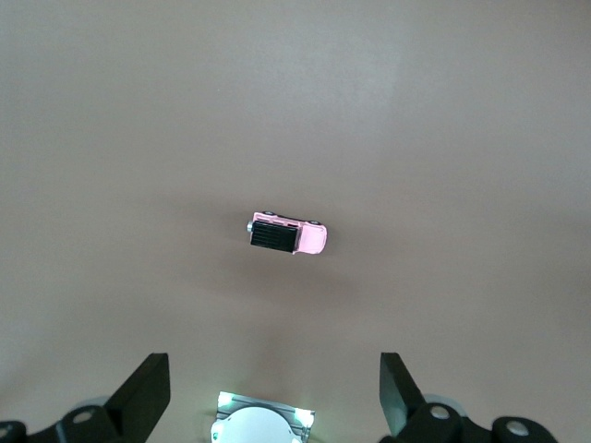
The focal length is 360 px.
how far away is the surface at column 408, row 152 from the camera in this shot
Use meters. ~0.582 m
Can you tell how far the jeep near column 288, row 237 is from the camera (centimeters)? ~57.5 cm
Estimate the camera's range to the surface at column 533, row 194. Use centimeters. ~58.9 cm
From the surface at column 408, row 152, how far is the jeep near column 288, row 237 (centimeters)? ~23.9 cm
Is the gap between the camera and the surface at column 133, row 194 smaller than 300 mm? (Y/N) N
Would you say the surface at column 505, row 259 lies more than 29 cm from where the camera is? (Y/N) Y
